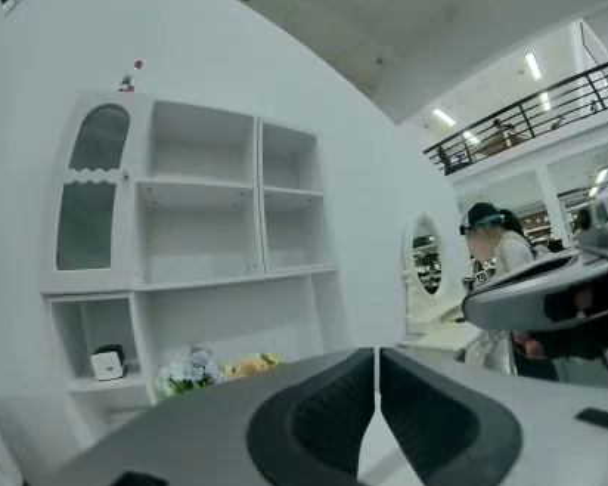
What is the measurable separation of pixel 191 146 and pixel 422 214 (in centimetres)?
155.9

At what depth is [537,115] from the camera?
6.805 feet

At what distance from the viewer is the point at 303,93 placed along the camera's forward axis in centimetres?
133.7

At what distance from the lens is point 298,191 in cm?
90.8

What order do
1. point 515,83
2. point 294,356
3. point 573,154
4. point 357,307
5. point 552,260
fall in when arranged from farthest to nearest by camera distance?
point 515,83, point 573,154, point 357,307, point 294,356, point 552,260

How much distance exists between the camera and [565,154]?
1.677 metres

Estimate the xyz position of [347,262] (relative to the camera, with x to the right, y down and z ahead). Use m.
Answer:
(0.238, 0.109, 1.221)

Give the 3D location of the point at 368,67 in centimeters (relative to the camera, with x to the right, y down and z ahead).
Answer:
(121.2, -402.9, 410.9)

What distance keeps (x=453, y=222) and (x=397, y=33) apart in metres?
4.217

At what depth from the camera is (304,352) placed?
3.360 feet

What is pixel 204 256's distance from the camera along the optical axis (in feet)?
3.084

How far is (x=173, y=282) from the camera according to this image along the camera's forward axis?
0.667 meters

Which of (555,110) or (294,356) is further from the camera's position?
(555,110)

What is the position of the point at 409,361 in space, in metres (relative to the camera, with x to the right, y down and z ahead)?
(0.044, 0.054, 0.085)

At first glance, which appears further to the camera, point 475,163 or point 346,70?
point 346,70

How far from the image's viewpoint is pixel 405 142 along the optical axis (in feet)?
5.889

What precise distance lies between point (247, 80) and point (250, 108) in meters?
0.217

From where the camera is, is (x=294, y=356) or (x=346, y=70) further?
(x=346, y=70)

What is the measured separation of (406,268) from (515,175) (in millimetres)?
3247

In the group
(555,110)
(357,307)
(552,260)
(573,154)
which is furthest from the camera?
(555,110)

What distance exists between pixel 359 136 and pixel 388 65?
14.423 ft

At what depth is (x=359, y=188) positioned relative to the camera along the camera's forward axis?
1379mm

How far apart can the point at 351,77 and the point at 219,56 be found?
4622 millimetres
